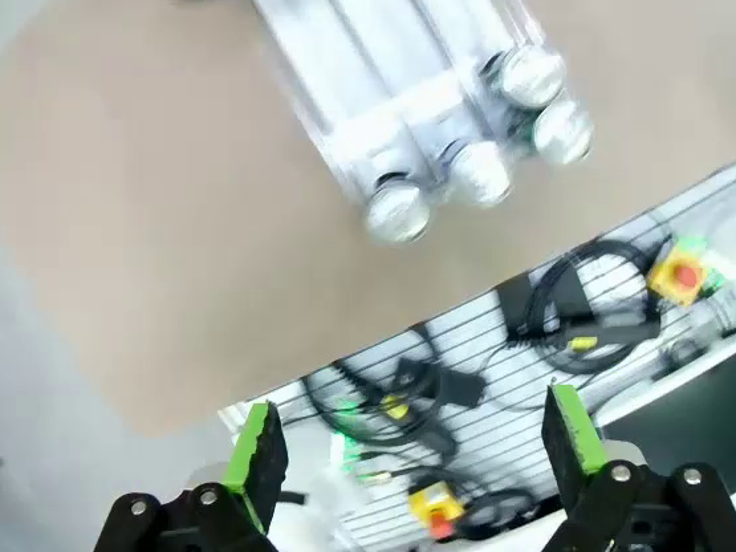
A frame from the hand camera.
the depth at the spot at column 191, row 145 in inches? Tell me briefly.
About 20.0 in.
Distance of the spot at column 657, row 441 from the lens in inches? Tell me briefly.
27.4 in or so.
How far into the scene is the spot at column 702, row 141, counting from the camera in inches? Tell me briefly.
Looks like 18.3 in.
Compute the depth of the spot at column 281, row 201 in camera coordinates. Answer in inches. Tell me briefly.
20.6 in, roughly.
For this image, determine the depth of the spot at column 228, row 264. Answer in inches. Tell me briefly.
About 21.8 in from the camera.
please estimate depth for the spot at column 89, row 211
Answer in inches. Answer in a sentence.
I'd estimate 21.4 in.
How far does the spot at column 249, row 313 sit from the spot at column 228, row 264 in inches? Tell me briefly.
Looks like 2.6 in.
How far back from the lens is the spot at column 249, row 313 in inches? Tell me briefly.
Roughly 22.6 in from the viewpoint.
